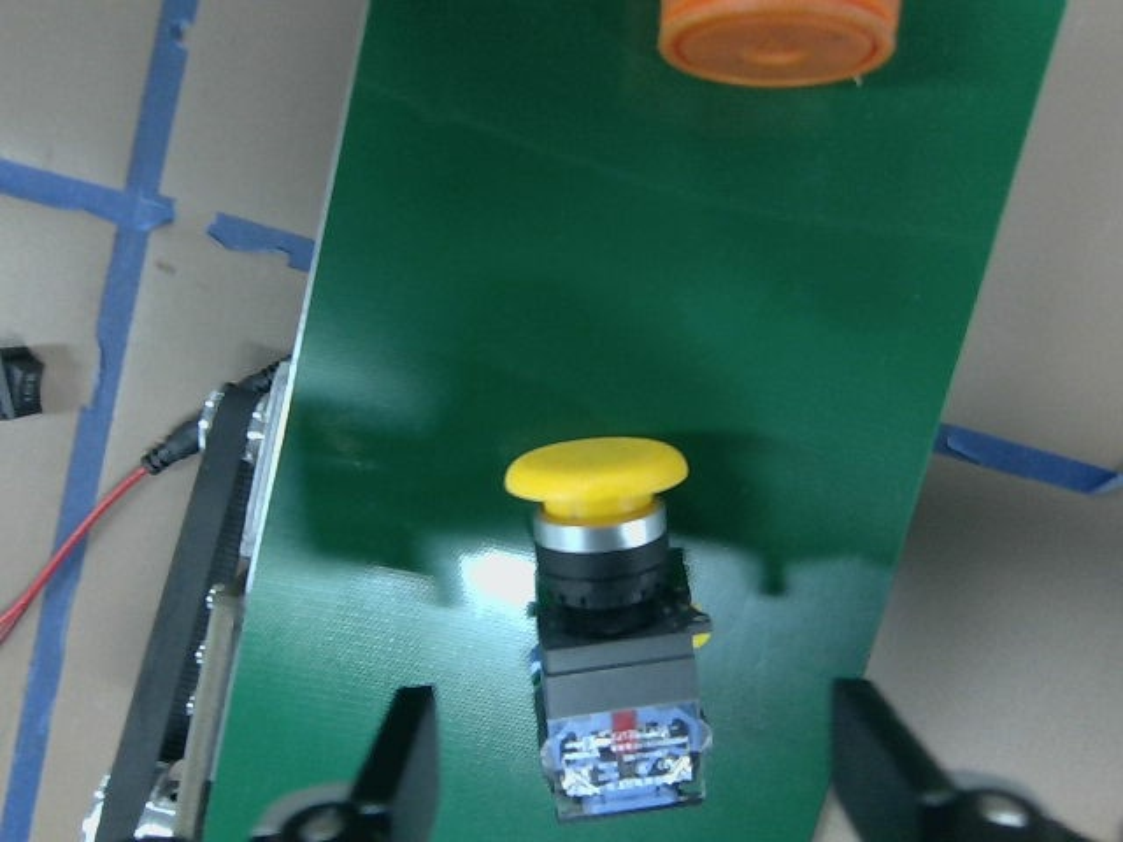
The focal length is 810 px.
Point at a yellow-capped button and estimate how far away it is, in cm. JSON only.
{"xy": [586, 481], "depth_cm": 16.1}
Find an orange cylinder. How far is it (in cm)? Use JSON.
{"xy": [734, 42], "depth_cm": 15.9}
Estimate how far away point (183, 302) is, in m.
0.25
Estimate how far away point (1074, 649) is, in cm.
28.3
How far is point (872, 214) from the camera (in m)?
0.19
